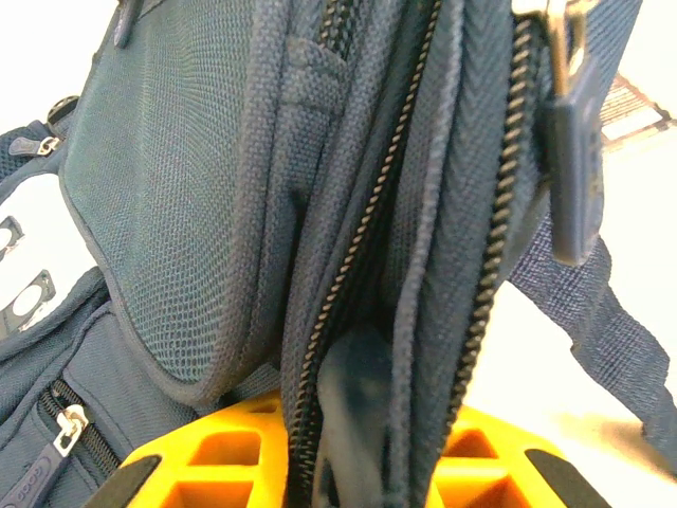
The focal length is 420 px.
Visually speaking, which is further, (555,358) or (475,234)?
(555,358)

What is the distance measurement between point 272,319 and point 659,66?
336 mm

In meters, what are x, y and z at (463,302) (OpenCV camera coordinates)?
(0.016, 0.006, 0.052)

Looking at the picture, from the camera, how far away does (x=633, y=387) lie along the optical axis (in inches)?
6.34

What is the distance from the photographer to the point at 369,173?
0.204 ft

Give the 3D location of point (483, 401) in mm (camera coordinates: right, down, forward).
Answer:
(71, 70, 196)

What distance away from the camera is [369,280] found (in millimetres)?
66

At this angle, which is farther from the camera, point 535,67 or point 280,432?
point 280,432

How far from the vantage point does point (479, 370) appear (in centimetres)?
20.3

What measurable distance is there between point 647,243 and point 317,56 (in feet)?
0.781

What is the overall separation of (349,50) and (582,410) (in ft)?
0.653

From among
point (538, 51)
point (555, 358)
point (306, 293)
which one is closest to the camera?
point (538, 51)

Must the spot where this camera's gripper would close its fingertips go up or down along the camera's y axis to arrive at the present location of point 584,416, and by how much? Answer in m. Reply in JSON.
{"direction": "down", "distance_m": 0.040}

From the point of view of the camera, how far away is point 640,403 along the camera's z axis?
6.44 inches

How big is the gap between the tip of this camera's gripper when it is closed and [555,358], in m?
0.153

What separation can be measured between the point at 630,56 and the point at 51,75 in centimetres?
47.3

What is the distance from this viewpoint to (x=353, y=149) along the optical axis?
62 mm

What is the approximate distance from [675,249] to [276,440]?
0.246 meters

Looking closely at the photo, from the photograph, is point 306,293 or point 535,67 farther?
point 306,293

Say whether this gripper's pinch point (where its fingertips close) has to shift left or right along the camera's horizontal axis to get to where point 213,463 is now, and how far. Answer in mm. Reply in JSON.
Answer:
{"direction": "left", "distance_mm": 21}

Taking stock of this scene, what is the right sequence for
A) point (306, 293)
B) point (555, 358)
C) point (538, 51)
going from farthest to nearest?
1. point (555, 358)
2. point (306, 293)
3. point (538, 51)

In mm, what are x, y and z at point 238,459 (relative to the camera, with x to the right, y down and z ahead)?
(-16, 34, 69)

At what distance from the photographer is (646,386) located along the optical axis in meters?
0.161

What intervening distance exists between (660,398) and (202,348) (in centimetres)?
18.2

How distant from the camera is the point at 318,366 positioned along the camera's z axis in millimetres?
66

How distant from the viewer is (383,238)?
0.211 ft

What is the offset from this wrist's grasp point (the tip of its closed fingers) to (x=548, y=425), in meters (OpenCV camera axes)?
(0.096, 0.044, 0.095)
